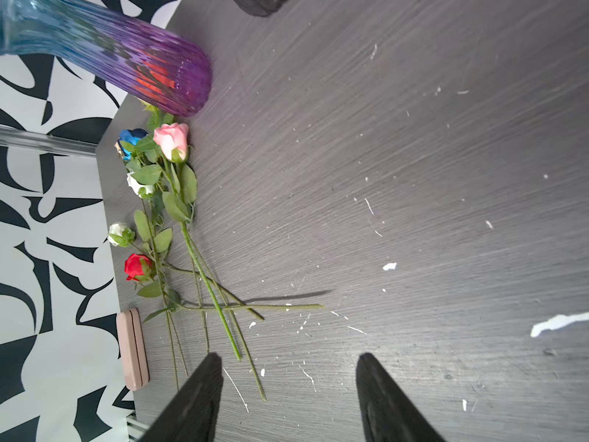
[INFO] the vase at [140, 57] depth value: 0.30 meters
[INFO] TCP delta to the peach rose at [172, 134]: 0.19 meters left, 0.03 meters up and 0.36 meters forward
[INFO] end effector lateral offset to the vase at [140, 57]: 0.18 meters left
[INFO] Image-frame vertical shift to point the fingers at the vase at [140, 57]: Up
